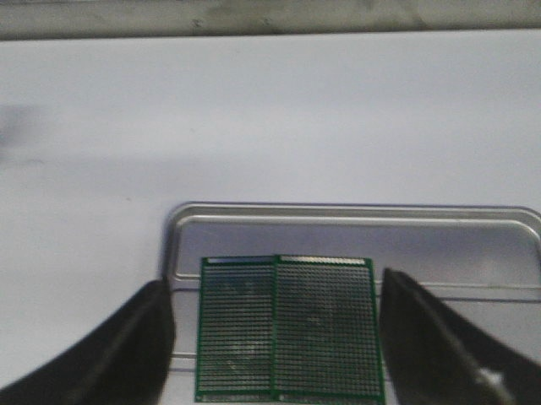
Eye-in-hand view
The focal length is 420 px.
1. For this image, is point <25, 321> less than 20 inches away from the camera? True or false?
true
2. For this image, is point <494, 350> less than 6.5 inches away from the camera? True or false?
true
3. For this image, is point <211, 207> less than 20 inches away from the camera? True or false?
true
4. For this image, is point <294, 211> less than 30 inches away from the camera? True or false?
true
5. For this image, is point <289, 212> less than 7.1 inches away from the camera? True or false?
false
